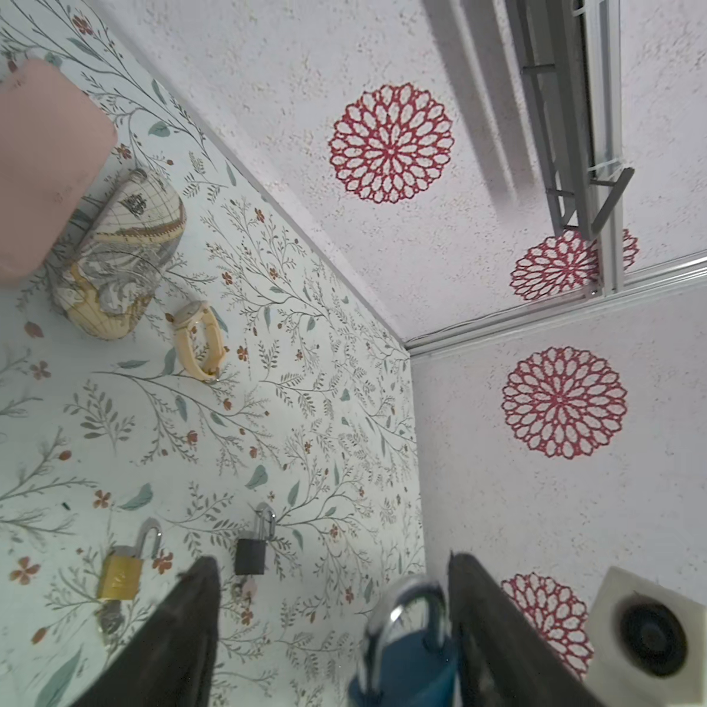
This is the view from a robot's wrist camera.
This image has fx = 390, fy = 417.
If the photo were cut along a vertical line running between the gold padlock near (119, 585) and the blue padlock near (409, 668), which piece would hold the gold padlock near (119, 585), the left or right one?
=> left
Using pixel coordinates with the origin at the top-left corner, does the small black padlock near (252, 546) have a smaller x value than the gold padlock near (119, 585)?
=> no
If the small black padlock near (252, 546) is ranked as more distant from the camera than the blue padlock near (409, 668), is that ranking correct or wrong?
=> correct
Relative to the small black padlock near (252, 546), is a rightward gripper move in the camera view a move toward or away from it?
=> away from
